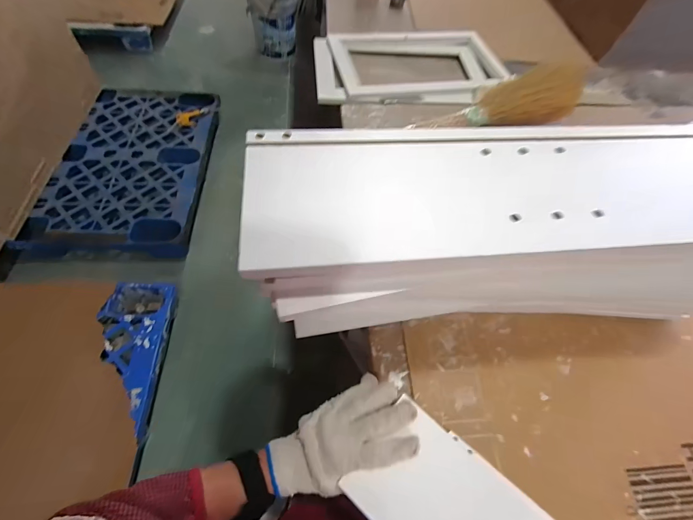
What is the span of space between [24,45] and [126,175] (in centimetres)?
50.2

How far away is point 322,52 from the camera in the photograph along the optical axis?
0.768 metres

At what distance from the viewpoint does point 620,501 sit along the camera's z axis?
0.365 metres

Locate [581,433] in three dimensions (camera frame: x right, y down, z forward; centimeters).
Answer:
(29.6, 21.8, 39.6)

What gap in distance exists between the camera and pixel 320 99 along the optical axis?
0.686 metres

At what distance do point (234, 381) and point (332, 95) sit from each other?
44.02 inches

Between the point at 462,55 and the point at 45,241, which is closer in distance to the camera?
the point at 462,55

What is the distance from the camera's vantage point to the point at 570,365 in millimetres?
436

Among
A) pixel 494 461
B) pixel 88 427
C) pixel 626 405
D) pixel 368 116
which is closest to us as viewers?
pixel 494 461

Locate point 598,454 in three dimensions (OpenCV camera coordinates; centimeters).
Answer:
(30.8, 23.8, 38.5)

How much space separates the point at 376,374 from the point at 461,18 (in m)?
2.003

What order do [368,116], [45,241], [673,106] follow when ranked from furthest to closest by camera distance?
1. [45,241]
2. [673,106]
3. [368,116]

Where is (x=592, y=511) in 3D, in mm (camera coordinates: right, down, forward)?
(279, 285, 357)

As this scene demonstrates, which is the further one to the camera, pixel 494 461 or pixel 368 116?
pixel 368 116

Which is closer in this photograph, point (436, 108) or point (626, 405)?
point (626, 405)

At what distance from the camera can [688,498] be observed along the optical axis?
1.195ft

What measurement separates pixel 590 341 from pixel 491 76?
0.656 m

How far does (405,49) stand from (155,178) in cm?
108.5

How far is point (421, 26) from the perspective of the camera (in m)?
1.724

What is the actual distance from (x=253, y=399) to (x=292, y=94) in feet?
5.296

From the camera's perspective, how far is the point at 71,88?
1.333 m

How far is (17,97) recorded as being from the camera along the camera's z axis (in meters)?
1.099

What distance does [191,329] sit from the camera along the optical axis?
124.1 cm
